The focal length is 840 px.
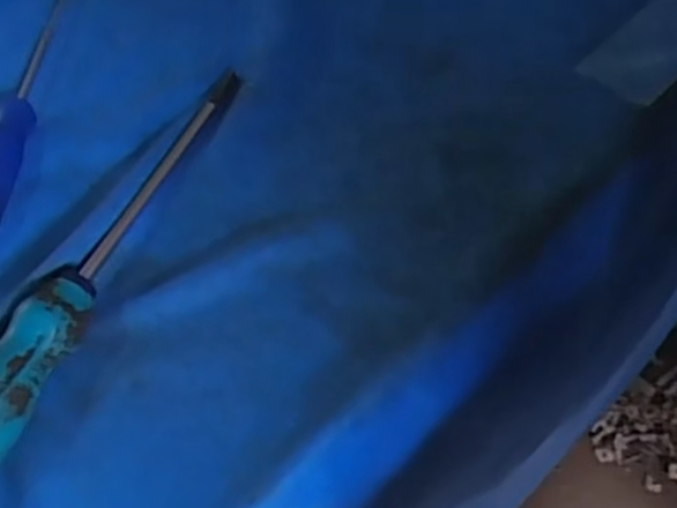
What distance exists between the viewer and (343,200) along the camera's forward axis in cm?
37.2

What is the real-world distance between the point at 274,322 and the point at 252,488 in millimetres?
69

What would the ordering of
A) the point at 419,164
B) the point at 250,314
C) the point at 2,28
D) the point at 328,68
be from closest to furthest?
1. the point at 250,314
2. the point at 419,164
3. the point at 328,68
4. the point at 2,28

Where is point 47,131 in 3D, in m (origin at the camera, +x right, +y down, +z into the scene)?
(-0.148, -0.062, 0.415)

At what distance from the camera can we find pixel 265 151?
0.390 m

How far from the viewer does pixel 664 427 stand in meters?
0.954

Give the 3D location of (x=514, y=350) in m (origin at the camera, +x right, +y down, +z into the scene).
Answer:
(0.079, 0.043, 0.381)

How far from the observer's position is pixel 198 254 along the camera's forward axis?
360 mm

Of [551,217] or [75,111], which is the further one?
[75,111]

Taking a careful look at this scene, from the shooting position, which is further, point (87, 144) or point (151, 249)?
point (87, 144)

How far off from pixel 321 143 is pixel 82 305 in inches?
5.30

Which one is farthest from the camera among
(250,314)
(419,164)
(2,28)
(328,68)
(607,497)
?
(607,497)

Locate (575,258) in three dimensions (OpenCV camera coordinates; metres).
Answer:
(0.107, 0.002, 0.384)

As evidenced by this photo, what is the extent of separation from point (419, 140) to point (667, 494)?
2.247ft

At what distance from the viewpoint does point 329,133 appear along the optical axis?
39.9 cm

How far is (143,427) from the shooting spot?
313mm

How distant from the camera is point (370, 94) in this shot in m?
0.412

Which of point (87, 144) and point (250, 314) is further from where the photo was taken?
point (87, 144)

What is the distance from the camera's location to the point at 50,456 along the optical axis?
307 millimetres

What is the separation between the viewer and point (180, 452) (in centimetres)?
30.8

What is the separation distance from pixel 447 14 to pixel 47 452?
0.291 metres

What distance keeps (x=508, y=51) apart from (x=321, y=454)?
0.231m
